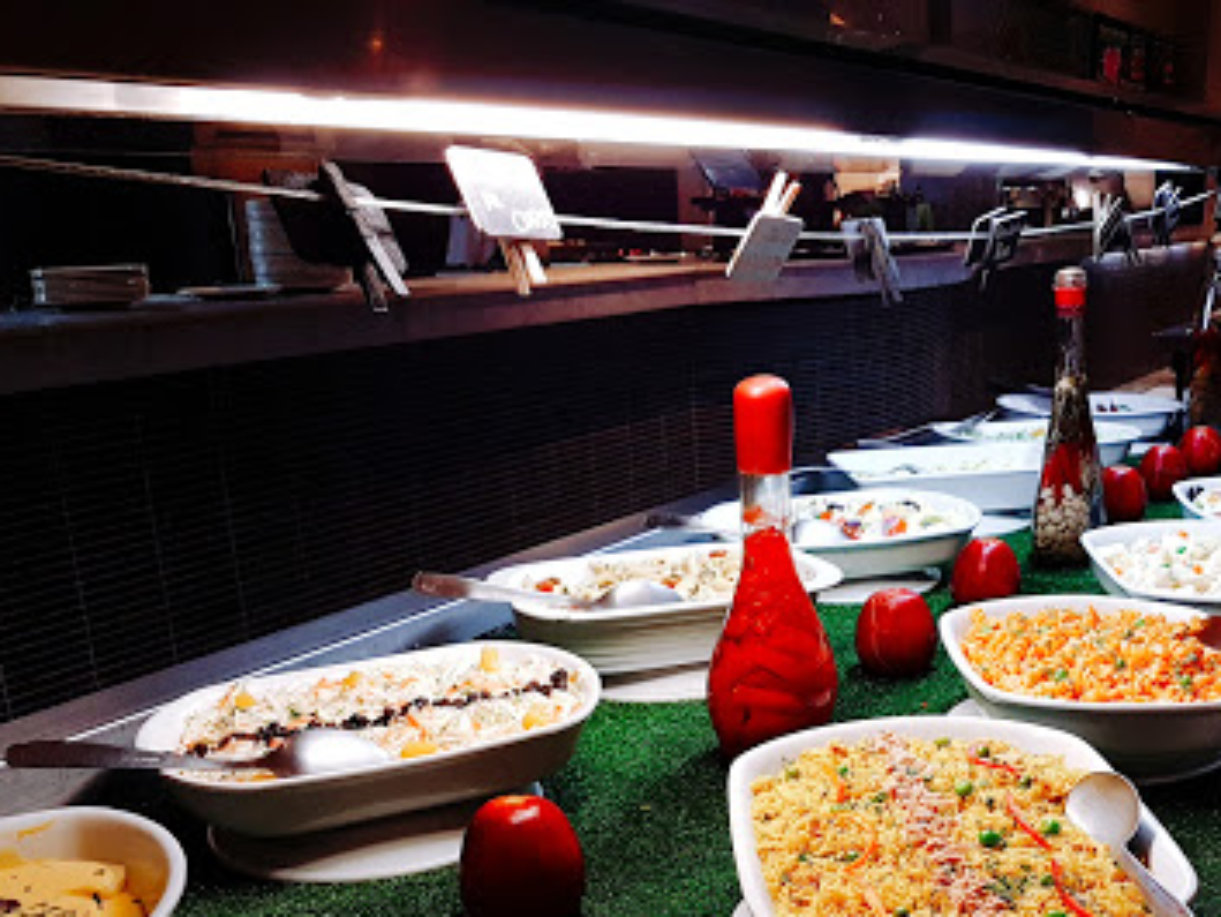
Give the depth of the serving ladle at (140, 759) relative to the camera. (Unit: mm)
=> 1074
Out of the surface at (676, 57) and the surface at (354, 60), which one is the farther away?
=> surface at (676, 57)
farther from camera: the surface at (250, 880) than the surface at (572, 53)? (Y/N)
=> Y
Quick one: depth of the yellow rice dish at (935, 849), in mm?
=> 1033
